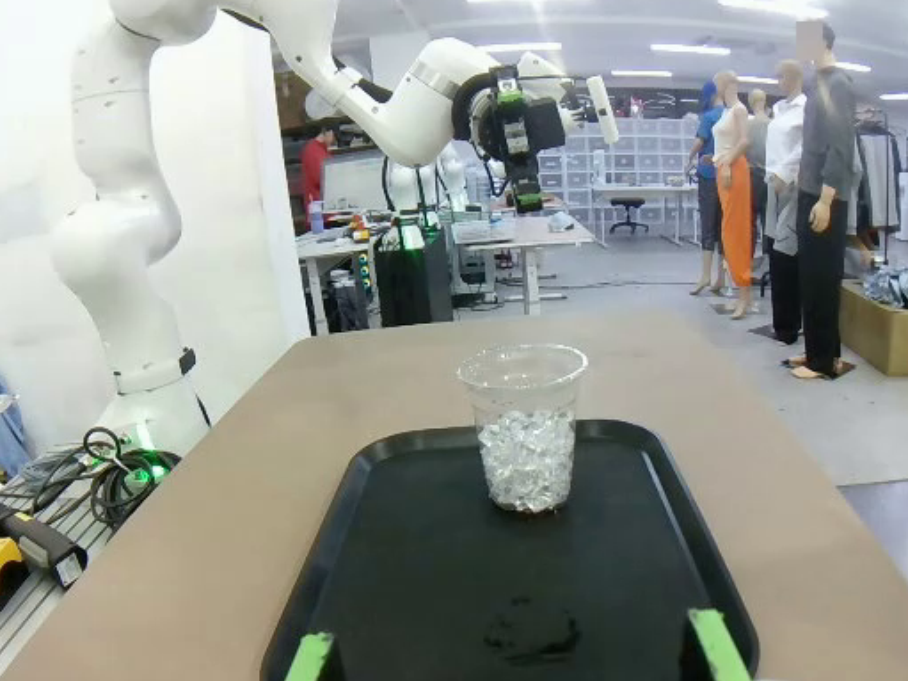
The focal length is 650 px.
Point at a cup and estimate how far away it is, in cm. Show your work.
Location: (521, 427)
Edge pixels: (523, 345), (523, 511)
Span in the image = 511 − 345 = 166 px
Actual span ≈ 11.5 cm
Depth = focal length × actual span / span in the image = 650 × 11.5 / 166 = 45.0 cm
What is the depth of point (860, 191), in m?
3.32
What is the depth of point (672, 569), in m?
0.36
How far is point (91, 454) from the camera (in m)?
0.79
